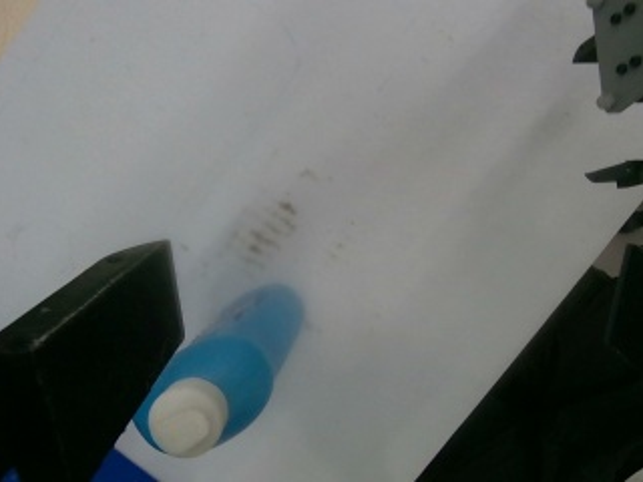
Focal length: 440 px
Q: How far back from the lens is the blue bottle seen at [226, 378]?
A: ~20.9 centimetres
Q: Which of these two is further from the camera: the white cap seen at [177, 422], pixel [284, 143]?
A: pixel [284, 143]
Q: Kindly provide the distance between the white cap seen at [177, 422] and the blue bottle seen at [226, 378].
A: ~2.9 centimetres
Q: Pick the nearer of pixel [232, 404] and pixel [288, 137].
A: pixel [232, 404]
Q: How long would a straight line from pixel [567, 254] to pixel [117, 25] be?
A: ~42.7 centimetres
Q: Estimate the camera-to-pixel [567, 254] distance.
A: ~36.4 centimetres
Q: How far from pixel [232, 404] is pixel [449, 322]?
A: ~22.9 centimetres
